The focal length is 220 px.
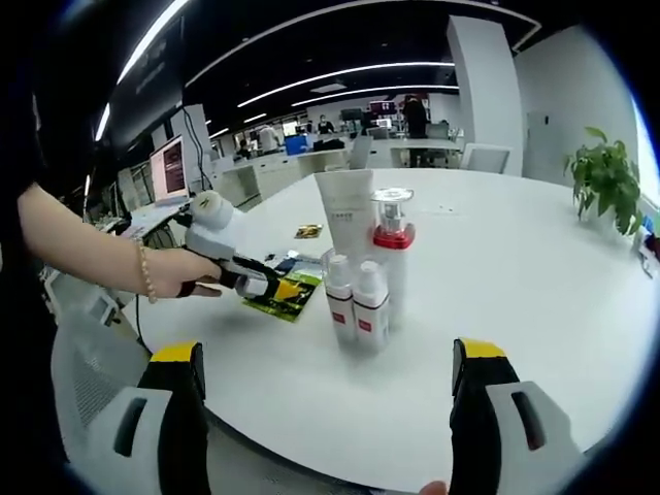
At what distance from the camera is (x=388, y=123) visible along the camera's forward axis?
14.175ft

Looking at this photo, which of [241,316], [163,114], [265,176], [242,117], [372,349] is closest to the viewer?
[372,349]

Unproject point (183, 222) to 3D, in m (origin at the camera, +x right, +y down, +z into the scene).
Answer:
(-0.179, -0.032, 0.228)

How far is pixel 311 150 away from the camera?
278.6 centimetres

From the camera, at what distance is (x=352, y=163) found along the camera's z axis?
2.16 meters

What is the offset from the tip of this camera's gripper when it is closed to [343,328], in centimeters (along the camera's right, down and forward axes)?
(0.8, 3.4, 10.3)

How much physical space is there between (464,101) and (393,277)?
3.13m

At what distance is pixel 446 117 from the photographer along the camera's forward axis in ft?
14.88

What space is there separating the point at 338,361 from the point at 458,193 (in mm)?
668

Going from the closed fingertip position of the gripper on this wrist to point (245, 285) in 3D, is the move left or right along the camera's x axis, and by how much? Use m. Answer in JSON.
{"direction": "left", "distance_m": 0.118}

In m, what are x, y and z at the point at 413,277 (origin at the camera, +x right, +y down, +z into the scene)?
(0.140, 0.048, 0.333)

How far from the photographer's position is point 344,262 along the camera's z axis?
19.7cm

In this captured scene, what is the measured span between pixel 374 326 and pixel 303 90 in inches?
244.29

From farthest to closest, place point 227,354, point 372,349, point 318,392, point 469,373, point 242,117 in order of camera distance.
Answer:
point 242,117 > point 227,354 > point 372,349 > point 318,392 > point 469,373

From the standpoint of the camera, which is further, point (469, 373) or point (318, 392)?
point (318, 392)

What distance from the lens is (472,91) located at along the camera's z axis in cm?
162.4

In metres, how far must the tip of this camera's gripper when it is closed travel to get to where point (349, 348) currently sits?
0.14

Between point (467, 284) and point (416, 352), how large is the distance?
5.97 inches

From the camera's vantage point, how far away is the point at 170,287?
0.21m

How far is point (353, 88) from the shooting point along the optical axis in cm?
475.4

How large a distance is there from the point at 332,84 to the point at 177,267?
20.176 feet

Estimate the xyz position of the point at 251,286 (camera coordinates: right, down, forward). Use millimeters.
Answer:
(-100, 50, 272)

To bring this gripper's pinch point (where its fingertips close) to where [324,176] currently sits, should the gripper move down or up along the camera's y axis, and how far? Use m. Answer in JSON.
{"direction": "up", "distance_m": 0.128}

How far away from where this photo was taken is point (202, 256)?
0.773ft

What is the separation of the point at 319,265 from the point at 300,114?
6.16 meters

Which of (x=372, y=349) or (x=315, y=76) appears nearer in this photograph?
(x=372, y=349)

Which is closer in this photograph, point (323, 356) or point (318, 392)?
point (318, 392)
